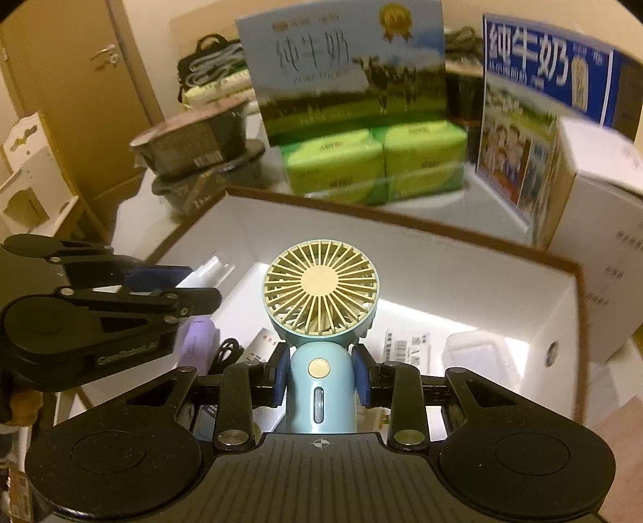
I need to know if the surface at (410, 262) is closer than 11 cm to the camera. Answer yes or no.

no

I need to know if the surface at (188, 131) is closer than 55 cm to the camera. Answer yes or no.

yes

I need to know if the surface at (308, 308) is closer than 20 cm to the camera. Answer yes or no.

yes

I need to know if the surface at (235, 268) is closer than 60 cm to the camera. Answer yes or no.

yes

I need to know if the surface at (290, 51) is closer than 70 cm to the camera. Answer yes or no.

yes

I need to know if the surface at (439, 348) is closer than 20 cm to the camera. Answer yes or no.

no

Compute the depth of the surface at (359, 85) in camera coordinates.

roughly 34.5 cm

